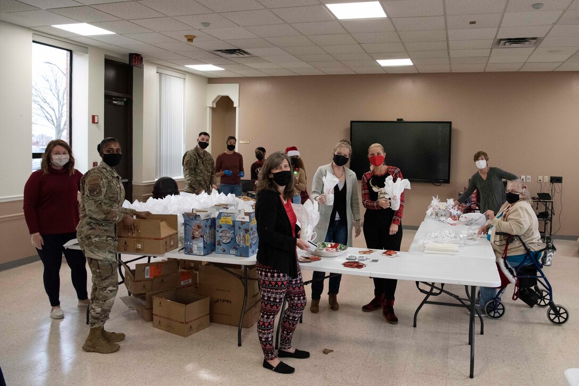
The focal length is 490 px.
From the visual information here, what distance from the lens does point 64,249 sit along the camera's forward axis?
4176mm

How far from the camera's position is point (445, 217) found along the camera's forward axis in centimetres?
555

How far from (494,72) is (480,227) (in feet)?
14.6

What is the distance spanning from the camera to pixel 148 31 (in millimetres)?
5992

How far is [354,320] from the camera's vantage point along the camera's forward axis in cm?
421

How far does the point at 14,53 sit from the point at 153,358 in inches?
171

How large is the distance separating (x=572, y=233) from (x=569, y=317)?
181 inches

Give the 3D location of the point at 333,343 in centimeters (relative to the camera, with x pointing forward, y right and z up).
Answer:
(373, 33, -114)

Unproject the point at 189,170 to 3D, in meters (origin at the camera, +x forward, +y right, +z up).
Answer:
(6.97, -1.42, 0.32)

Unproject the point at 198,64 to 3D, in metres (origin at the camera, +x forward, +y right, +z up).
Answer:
(8.40, -1.56, 2.19)

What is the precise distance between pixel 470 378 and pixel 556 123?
6.48 meters

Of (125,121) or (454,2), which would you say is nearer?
(454,2)

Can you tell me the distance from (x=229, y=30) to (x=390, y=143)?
422 centimetres

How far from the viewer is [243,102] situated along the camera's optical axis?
9953mm

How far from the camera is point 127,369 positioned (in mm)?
3248

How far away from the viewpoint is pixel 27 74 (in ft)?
19.7

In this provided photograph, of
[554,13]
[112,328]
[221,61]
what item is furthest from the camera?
[221,61]

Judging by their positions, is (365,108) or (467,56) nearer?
(467,56)

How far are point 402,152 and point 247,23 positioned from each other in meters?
4.45

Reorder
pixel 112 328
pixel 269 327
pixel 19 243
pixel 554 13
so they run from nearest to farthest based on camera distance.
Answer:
pixel 269 327, pixel 112 328, pixel 554 13, pixel 19 243

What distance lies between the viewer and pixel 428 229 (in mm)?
4816

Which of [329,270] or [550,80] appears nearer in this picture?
[329,270]

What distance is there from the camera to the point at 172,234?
3797mm
